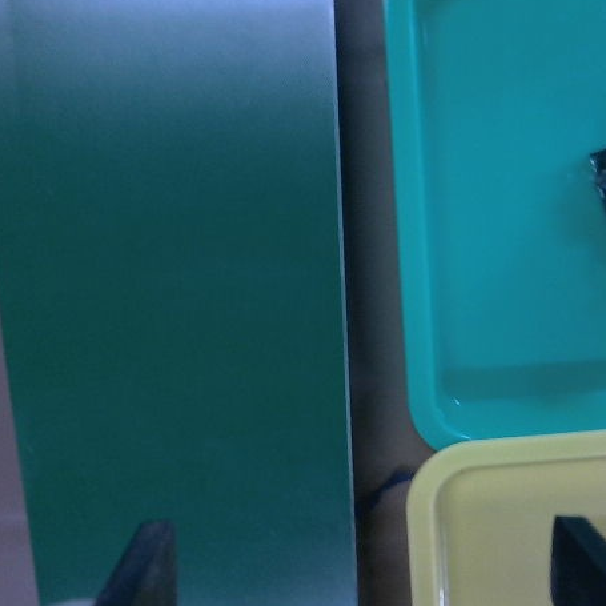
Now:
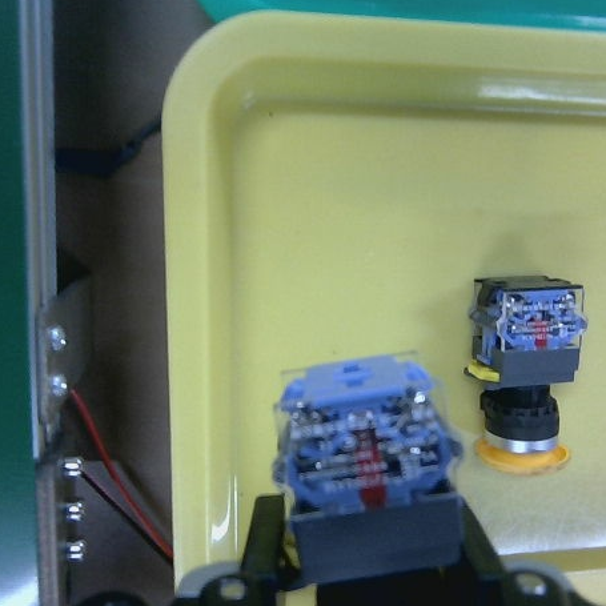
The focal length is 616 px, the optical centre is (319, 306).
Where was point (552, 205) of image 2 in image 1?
out of view
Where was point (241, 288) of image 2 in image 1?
[447, 575]
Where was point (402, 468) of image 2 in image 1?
out of view
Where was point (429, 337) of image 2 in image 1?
hidden
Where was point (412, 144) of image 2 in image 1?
[558, 476]
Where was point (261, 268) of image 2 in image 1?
[460, 562]
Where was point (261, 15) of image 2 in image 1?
[463, 441]
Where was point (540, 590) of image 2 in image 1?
on the gripper
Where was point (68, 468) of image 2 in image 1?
out of view
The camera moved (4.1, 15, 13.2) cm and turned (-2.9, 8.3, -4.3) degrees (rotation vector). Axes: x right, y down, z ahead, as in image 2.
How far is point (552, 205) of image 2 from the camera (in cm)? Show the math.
Same point in image 1: out of view, so can't triangulate
Depth by eye ≈ 25.3 cm
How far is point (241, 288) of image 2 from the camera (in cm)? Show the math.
Same point in image 1: (447, 575)
Lens distortion: small
Without the rotation = (447, 575) rotated by (2.9, -8.3, 4.3) degrees = (336, 540)
Disparity in y = 540 - 288 = 252 px
Pixels from centre = 540 - 306 = 234 px
Depth = (focal length * move down - pixels from centre * move ahead) / disparity = (616 * 15 - 234 * 13.2) / 252 = (9240 - 3088.8) / 252 = 6151.2 / 252 = 24.4 cm
